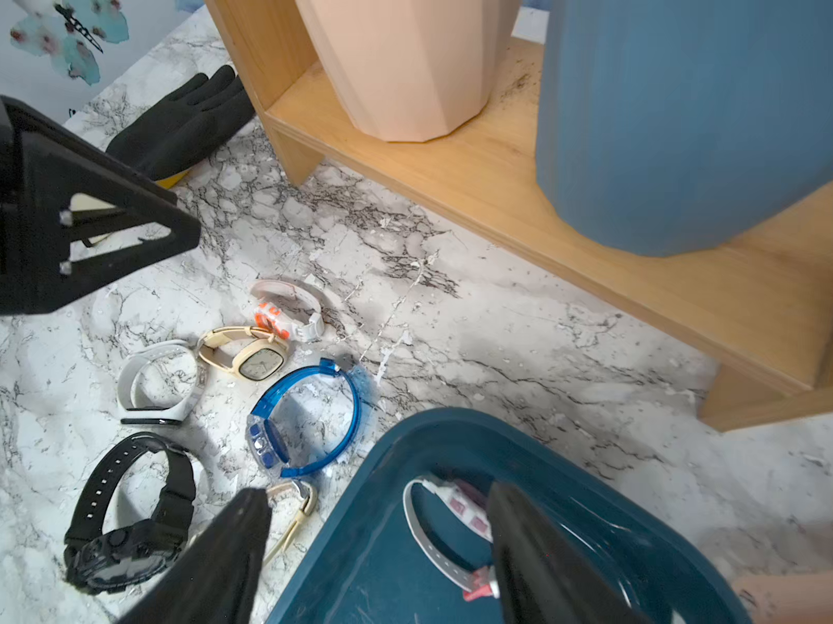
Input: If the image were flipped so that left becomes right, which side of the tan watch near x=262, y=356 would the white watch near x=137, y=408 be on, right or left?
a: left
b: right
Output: b
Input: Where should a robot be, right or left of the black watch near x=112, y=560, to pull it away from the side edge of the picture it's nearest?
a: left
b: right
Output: b
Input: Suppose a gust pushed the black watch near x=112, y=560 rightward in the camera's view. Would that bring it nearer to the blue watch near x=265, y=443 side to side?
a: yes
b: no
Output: a
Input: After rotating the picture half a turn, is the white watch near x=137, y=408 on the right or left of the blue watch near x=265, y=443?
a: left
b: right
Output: b
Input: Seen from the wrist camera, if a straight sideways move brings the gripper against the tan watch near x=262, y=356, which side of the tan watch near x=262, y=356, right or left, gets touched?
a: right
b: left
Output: a
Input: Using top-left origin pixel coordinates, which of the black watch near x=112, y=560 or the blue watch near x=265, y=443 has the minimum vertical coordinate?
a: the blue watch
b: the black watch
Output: a
